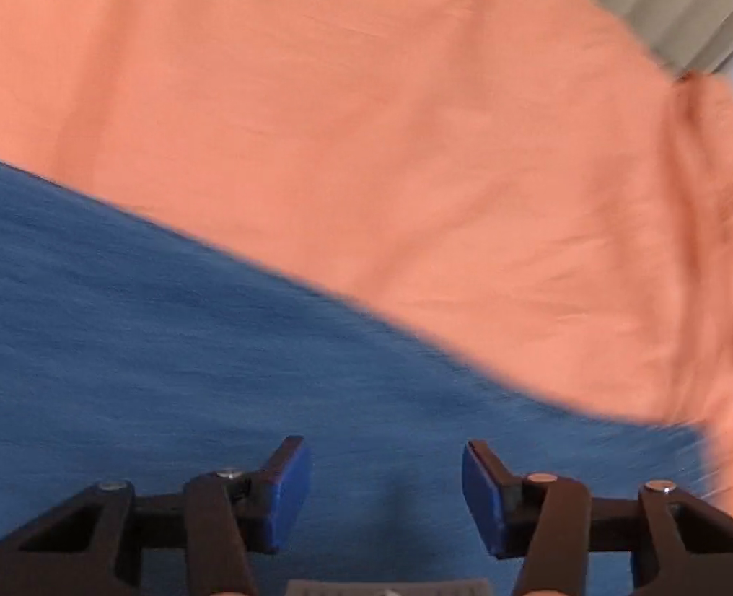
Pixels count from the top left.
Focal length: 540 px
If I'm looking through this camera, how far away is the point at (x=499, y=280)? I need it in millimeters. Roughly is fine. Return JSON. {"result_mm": 286}
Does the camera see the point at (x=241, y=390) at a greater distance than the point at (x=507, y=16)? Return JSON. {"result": false}
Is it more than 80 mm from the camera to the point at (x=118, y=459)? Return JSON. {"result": true}
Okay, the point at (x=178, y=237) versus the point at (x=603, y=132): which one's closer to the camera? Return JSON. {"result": "point at (x=178, y=237)"}
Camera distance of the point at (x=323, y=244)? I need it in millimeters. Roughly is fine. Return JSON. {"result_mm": 259}
